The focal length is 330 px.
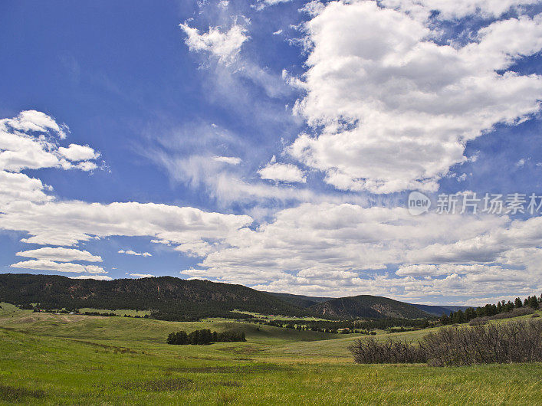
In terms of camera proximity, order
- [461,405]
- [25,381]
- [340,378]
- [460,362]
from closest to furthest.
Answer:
[461,405] < [25,381] < [340,378] < [460,362]

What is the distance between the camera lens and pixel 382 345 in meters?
62.8

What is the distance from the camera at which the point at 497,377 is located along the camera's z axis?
75.3ft

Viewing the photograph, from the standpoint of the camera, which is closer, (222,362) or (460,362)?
(460,362)

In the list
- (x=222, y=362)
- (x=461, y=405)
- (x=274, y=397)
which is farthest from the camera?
(x=222, y=362)

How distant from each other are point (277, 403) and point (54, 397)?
41.1ft

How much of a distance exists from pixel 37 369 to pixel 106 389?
1023 centimetres

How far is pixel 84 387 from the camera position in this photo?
22076 mm

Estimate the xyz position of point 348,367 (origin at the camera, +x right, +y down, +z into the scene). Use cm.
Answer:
(1099, 2339, 4629)

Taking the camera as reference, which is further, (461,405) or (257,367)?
(257,367)

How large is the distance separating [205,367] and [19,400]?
30.7 metres

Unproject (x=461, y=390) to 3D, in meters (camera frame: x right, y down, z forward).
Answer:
(10.11, 9.95, 17.28)

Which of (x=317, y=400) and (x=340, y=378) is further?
(x=340, y=378)

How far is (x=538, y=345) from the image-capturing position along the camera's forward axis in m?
40.2

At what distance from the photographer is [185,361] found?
2017 inches

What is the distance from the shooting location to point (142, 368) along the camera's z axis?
122 ft

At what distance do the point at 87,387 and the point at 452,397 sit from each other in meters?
22.6

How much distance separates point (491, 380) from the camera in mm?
21398

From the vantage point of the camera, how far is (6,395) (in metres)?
16.8

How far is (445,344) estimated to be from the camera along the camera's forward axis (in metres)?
50.0

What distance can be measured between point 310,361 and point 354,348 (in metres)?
9.03

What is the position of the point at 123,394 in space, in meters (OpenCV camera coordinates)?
(-8.75, 11.46, 19.45)

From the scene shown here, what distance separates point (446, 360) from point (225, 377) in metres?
32.3
